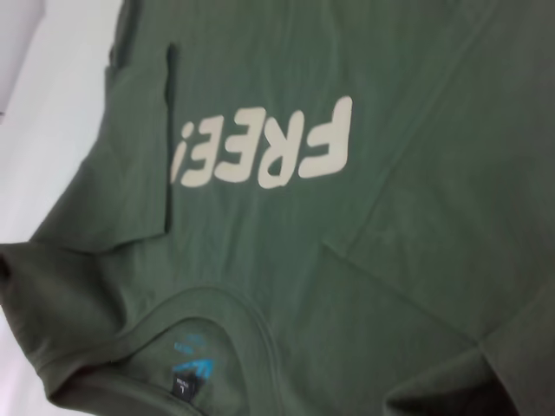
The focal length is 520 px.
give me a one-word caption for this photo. t-shirt
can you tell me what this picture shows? a green t-shirt lying upside down on a pale surface, with "free!" printed on it in light letters and its sleeves folded in.
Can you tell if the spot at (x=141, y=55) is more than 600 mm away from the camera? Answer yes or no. No.
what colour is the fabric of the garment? it's a dark, muted green.
